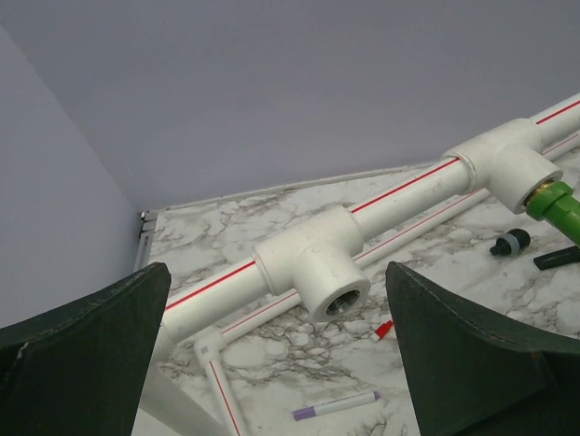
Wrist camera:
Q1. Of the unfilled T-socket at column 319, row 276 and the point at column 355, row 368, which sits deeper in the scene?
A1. The point at column 355, row 368 sits farther back.

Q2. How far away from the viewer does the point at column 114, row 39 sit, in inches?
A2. About 22.5 inches.

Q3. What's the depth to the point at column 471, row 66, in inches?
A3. 25.7 inches or so.

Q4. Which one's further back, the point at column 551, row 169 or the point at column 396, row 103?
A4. The point at column 396, row 103 is deeper.

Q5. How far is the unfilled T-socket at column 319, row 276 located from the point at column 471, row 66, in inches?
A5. About 24.9 inches, straight-line.

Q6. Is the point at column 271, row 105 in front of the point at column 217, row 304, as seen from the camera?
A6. Nope.

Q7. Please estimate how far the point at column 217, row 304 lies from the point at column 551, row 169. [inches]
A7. 8.4 inches

